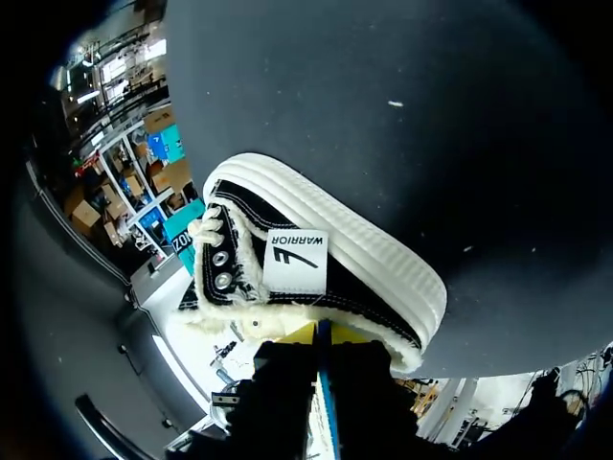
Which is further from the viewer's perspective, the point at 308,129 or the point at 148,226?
the point at 148,226

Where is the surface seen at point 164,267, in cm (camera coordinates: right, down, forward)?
(-302.6, 45.5, 306.7)

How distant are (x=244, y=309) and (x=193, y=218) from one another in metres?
0.522

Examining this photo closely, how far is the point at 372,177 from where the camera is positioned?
101mm

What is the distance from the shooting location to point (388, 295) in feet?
0.325

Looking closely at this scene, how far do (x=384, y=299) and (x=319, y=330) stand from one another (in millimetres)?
37

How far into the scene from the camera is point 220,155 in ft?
0.743

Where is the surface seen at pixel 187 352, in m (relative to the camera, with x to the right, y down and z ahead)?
(-2.242, 1.829, 2.520)

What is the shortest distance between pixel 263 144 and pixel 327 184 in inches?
2.74

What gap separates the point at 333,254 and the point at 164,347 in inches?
158.45

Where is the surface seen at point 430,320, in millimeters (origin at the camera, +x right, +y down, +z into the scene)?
(65, 44, 98)

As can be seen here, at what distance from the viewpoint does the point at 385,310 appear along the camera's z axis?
0.097 metres

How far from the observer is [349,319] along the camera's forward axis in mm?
94

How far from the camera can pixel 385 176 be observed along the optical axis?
0.094 meters

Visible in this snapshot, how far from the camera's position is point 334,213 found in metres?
0.124

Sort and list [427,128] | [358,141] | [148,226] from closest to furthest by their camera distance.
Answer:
[427,128], [358,141], [148,226]

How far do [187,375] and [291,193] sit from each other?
151.85 inches

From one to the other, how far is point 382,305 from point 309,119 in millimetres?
112

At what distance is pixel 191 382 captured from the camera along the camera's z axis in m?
2.275

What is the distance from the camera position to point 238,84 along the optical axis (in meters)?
0.117

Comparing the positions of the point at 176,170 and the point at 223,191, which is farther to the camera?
the point at 176,170

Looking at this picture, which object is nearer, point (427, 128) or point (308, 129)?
point (427, 128)

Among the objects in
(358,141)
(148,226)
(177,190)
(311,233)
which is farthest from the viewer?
(148,226)
